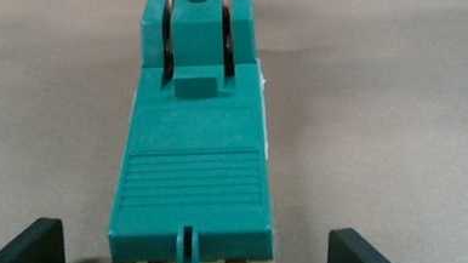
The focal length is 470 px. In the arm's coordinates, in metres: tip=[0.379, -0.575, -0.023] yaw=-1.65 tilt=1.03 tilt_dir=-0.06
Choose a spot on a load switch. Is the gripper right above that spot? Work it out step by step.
Load switch: pixel (197, 155)
Spot straight below the gripper: (199, 241)
Offset right in the picture ≈ 0.003 m
Offset up in the picture ≈ 0.001 m
Picture right, in the arm's axes = (cos(yaw), sin(yaw)) = (cos(-1.65), sin(-1.65)) = (-0.079, -0.997)
Picture up, in the arm's axes = (-sin(yaw), cos(yaw)) = (0.997, -0.079)
Move = offset right * picture right + offset up * picture up = 0.003 * (-0.079, -0.997) + 0.001 * (0.997, -0.079) = (0.001, -0.003) m
New position = tip + move = (0.379, -0.575) + (0.001, -0.003) = (0.380, -0.578) m
Length of the move = sqrt(0.001^2 + (-0.003)^2) = 0.003 m
Lined up (within 0.02 m)? 0.003 < 0.02, so yes
